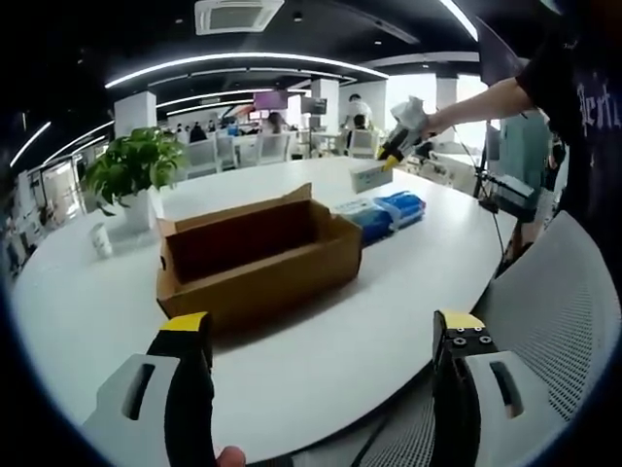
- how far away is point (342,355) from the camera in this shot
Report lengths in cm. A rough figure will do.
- About 21 cm.
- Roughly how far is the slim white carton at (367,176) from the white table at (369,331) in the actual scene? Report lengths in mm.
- About 368 mm.
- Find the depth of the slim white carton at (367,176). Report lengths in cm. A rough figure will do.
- About 49 cm.
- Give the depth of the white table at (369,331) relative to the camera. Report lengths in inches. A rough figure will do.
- About 9 in.
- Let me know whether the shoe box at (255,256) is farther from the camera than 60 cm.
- No.
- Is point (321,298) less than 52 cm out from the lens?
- Yes.
